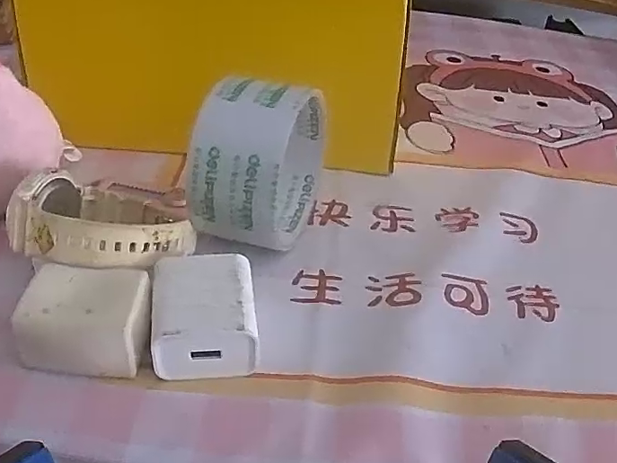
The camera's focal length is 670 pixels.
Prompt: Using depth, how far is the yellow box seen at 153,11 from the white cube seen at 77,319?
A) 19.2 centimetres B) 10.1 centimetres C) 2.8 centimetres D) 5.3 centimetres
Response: A)

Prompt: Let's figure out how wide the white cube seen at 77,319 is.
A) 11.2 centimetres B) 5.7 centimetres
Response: B)

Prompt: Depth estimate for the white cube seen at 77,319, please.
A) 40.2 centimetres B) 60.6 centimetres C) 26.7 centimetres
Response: C)

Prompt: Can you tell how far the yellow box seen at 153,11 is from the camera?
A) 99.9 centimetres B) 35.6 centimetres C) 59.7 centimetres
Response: B)

